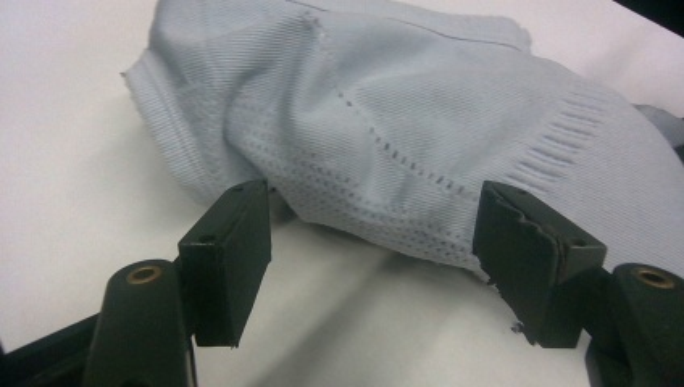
depth of pixel (442, 342)
(in metres)
approximately 0.150m
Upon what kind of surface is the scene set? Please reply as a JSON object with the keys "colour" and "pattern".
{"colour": "white", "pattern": "plain"}
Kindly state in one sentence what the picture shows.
The picture shows a light blue-grey knitted textile item lying in front of the two dark fingers of a gripper.
Is the cloth at (387, 121) further back in the scene than pixel (625, 89)?
no
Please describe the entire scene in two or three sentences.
A pale blue-grey knitted fabric item with rows of small perforations and ribbed edges lies crumpled on a white surface. Two dark gripper fingers extend into view from the lower left and lower right, on either side of the lower part of the image. A dark area is visible in the upper right corner.
